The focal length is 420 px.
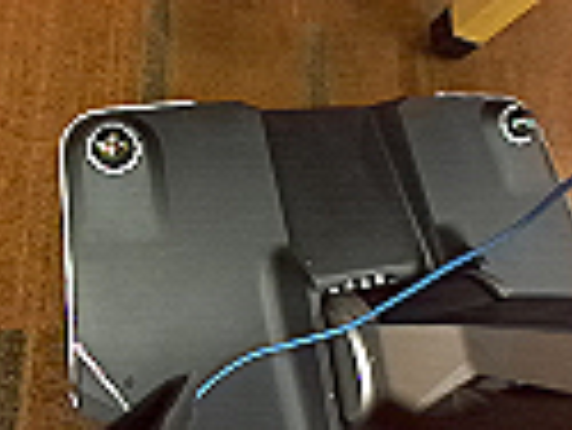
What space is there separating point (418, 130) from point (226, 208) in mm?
281

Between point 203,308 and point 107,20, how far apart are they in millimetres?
614

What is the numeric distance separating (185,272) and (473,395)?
26.7 cm

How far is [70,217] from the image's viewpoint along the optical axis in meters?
0.399

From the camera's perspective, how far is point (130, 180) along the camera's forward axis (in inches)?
16.68

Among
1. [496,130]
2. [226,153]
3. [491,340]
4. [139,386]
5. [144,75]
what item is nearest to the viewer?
[491,340]

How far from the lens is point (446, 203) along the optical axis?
535 mm

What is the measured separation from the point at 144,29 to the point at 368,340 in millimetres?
687

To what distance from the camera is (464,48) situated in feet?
3.123

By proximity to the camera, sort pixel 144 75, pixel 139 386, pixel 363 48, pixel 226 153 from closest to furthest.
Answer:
pixel 139 386, pixel 226 153, pixel 144 75, pixel 363 48

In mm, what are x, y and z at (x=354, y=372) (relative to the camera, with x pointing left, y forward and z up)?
(-63, 390, -146)

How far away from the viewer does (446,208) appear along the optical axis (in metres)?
0.533

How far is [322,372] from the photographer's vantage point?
0.412 metres

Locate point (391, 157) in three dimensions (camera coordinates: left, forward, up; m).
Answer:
(-0.136, 0.557, 0.075)

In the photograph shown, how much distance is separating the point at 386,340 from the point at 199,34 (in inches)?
26.69

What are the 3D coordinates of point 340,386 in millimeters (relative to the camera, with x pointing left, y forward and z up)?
(-51, 401, -164)

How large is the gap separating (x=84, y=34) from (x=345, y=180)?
55.8 centimetres

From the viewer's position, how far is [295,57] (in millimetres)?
858

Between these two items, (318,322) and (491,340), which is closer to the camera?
(491,340)

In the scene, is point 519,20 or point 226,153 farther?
point 519,20

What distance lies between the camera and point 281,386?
0.401m

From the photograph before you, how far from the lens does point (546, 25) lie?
111.3 centimetres

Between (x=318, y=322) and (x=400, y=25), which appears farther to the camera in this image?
(x=400, y=25)
